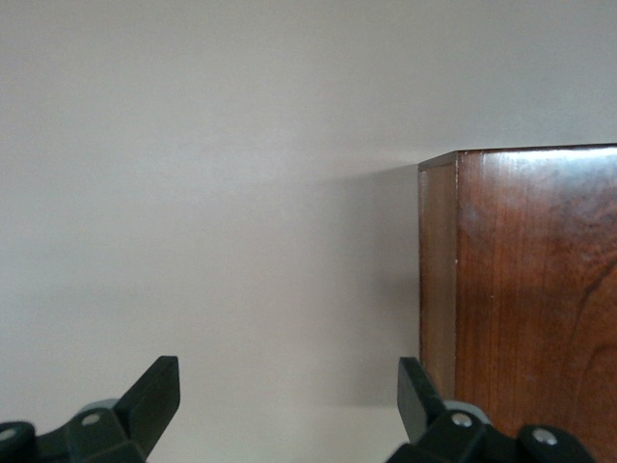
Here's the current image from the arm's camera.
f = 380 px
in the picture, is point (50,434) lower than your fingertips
yes
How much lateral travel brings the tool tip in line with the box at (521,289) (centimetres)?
22.6 to the right
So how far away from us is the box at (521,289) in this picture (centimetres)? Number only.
38.3
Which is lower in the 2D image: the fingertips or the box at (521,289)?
the fingertips
